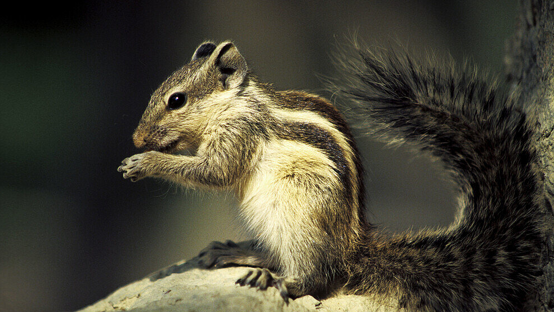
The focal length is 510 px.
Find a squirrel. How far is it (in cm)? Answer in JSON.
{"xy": [329, 187], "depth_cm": 16.4}
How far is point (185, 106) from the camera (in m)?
0.185
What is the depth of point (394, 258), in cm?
16.5
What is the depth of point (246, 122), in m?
0.182
